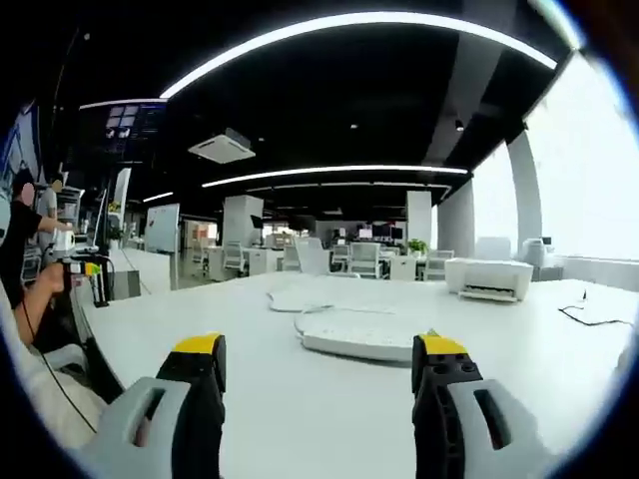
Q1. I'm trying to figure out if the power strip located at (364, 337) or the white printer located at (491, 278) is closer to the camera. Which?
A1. power strip

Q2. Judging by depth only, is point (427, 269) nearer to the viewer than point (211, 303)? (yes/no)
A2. no

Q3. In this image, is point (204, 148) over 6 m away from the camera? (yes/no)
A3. no

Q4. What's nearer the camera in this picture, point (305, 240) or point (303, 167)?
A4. point (305, 240)

